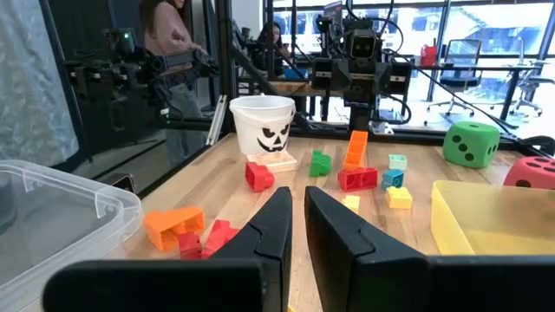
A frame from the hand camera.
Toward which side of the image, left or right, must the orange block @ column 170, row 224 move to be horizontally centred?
right
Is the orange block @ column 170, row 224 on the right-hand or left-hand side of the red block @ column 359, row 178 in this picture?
left
